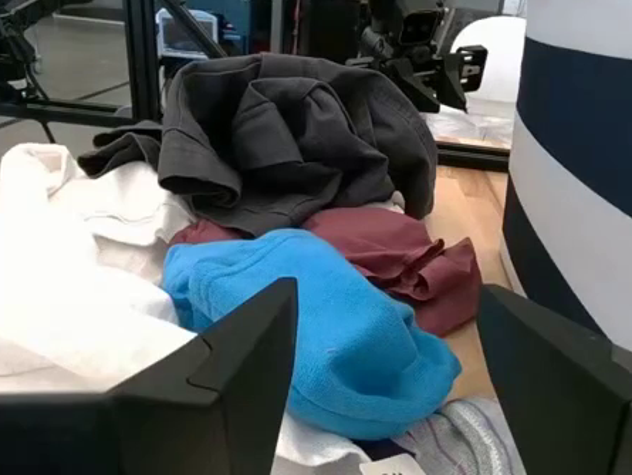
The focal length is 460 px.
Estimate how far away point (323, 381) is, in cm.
19.4
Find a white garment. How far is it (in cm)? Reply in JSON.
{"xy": [22, 319], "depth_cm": 24.6}
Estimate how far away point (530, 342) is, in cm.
8.2
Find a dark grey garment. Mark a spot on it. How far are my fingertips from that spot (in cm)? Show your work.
Where the fingertips would meet: at (391, 300), depth ≈ 10.9 cm
Dark grey garment: at (293, 138), depth ≈ 43.5 cm
Forward = object depth − fingertip depth = 43.5 − 10.9 = 32.6 cm
Right of the fingertips ≈ -6.1 cm
Down from the fingertips ≈ -9.7 cm
Straight-line distance = √(forward² + right² + down²) = √(32.6² + (-6.1)² + (-9.7)²) = 34.6 cm
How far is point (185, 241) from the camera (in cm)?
36.8
